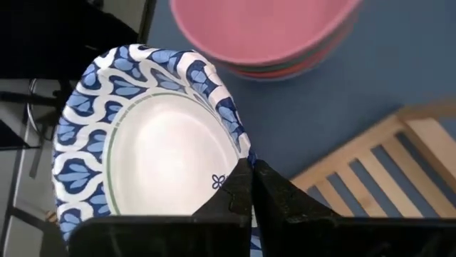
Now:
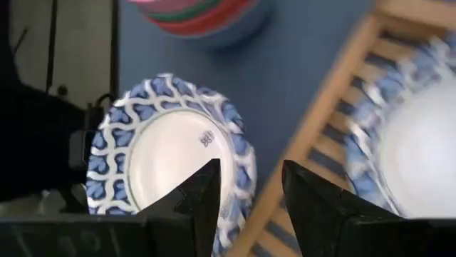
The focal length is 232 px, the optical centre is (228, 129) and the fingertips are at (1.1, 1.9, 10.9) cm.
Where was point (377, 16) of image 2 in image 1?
[399, 119]
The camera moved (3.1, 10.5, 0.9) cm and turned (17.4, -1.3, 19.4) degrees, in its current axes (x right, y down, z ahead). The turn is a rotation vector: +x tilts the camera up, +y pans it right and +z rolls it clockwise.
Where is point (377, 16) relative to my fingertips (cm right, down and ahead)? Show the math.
Match in image 1: (399, 119)
Lens distortion: small
Corrected for the turn = (399, 119) rotated by (-17.4, 1.3, -19.4) degrees = (405, 131)
Disparity in y = 131 - 16 = 115 px
Pixels from centre = 131 - 129 = 2 px
Depth = (focal length * move down - pixels from centre * move ahead) / disparity = (232 * 10.5 - 2 * 0.9) / 115 = (2436 - 1.8) / 115 = 2434.2 / 115 = 21.2 cm
Right of the camera ≈ 13.9 cm
Down from the camera ≈ -10.5 cm
From the fingertips = (right, down, depth) - fingertips = (13.9, -10.5, 21.2) - (1.1, 1.9, 10.9) = (12.8, -12.4, 10.3) cm
Is that point where the fingertips would close? no
